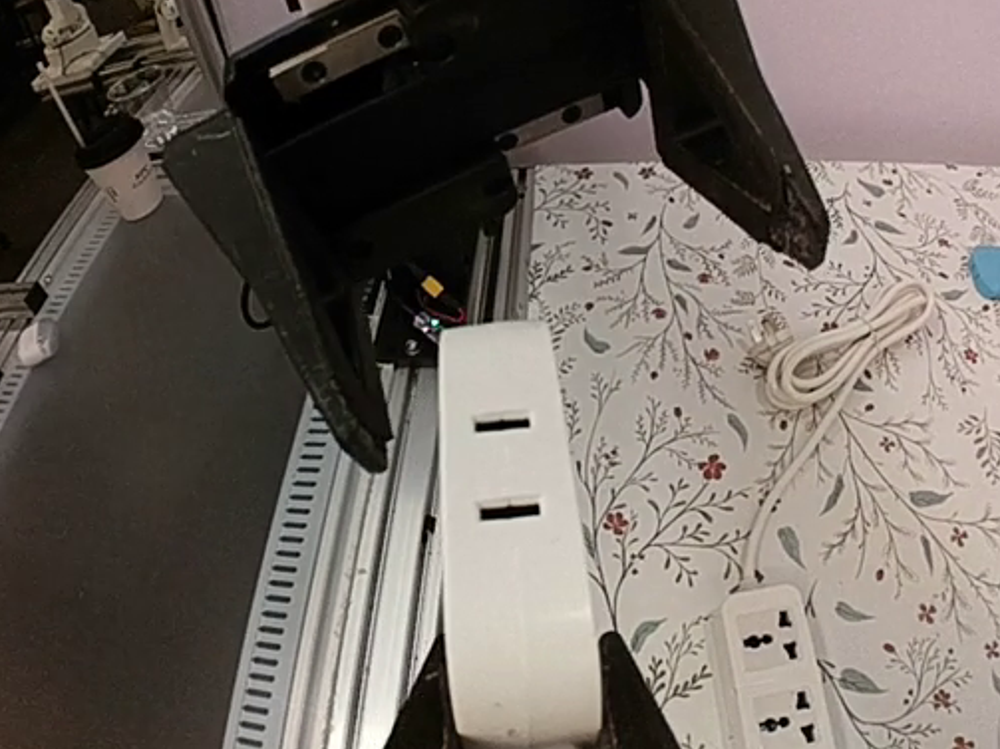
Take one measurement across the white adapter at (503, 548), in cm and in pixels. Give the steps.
Actual size ≈ 1.6 cm
Edges: (444, 555), (580, 540)
Size in pixels = √((580 - 444)² + (555 - 540)²) = 137 px
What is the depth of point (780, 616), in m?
0.338
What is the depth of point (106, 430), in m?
0.506
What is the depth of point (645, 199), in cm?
63.4
